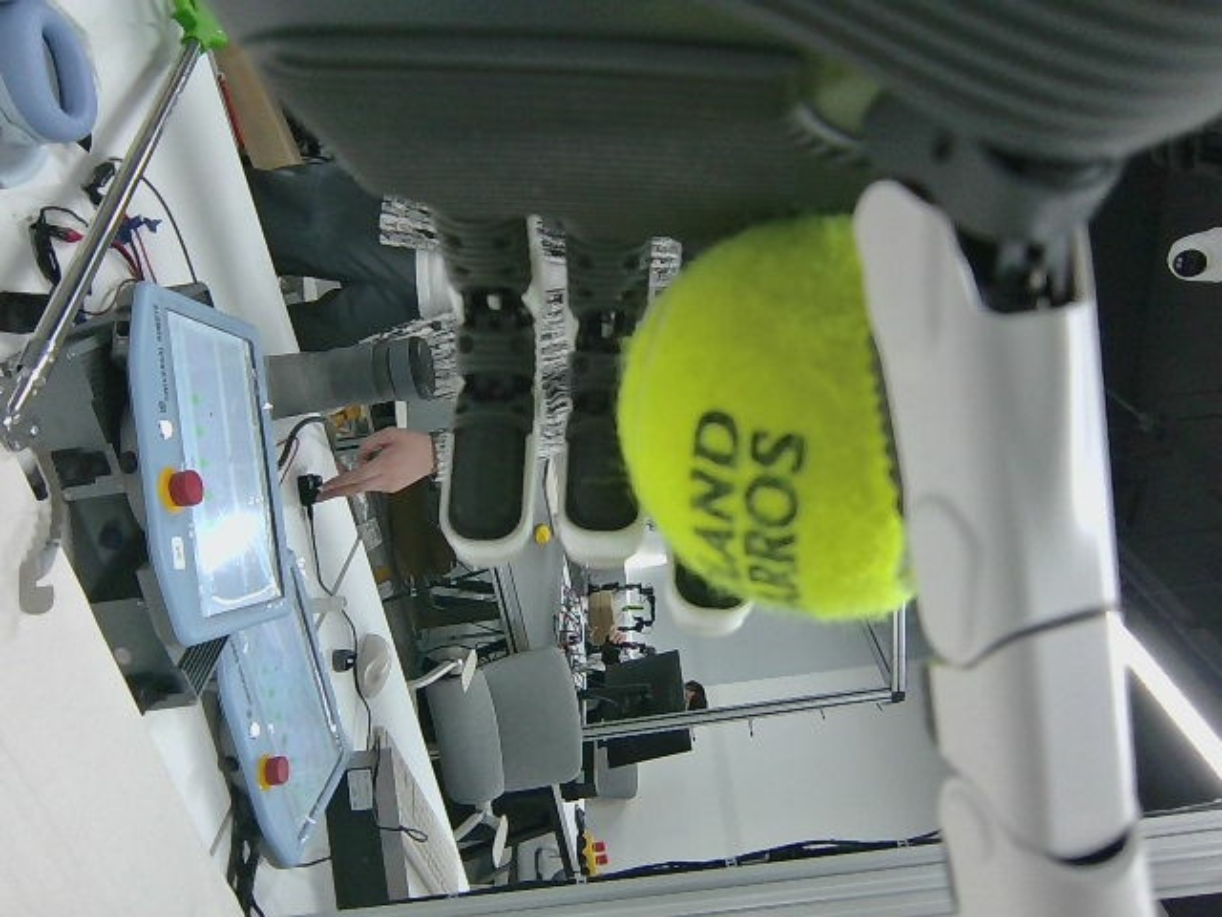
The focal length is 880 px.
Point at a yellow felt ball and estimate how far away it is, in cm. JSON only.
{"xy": [764, 423], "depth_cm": 10.4}
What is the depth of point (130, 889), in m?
0.616
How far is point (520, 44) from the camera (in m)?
0.076
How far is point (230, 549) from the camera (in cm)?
79.4
